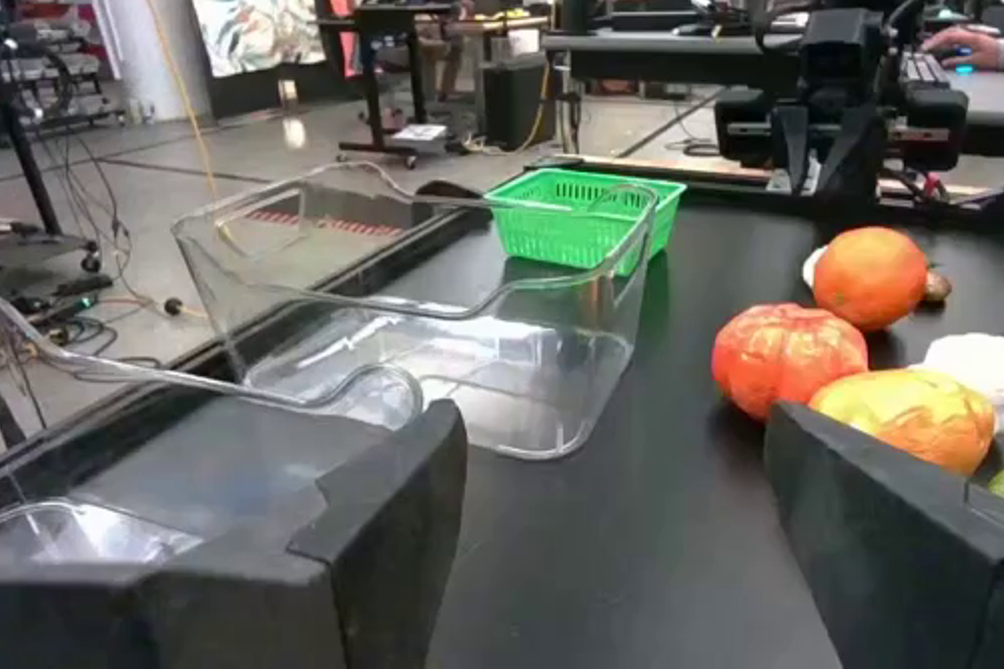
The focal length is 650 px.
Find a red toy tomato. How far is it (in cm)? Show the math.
Location: (788, 347)
Edges: (720, 385), (845, 320)
Size in the image = sqrt((845 - 720)^2 + (385 - 320)^2) = 141 px
Physical size: about 7.5 cm
Depth = focal length * physical size / size in the image = 650 * 7.5 / 141 = 34.6 cm
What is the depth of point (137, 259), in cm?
264.2
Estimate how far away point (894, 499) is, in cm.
7.1
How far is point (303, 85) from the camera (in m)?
4.331
